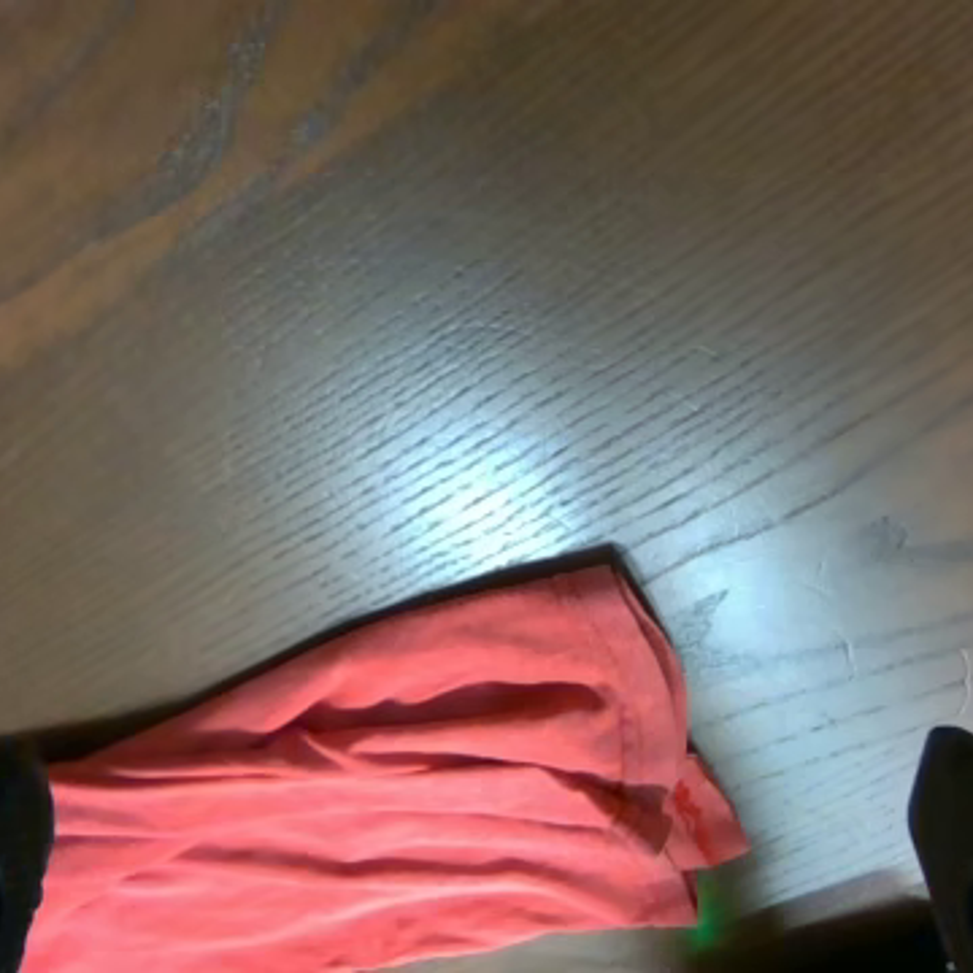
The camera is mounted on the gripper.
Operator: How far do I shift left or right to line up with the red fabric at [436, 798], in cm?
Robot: 1.5 centimetres left.
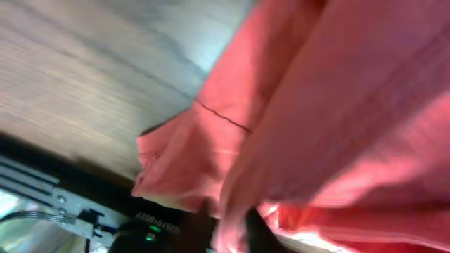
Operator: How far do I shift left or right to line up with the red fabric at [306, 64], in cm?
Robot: 4.6 centimetres right.
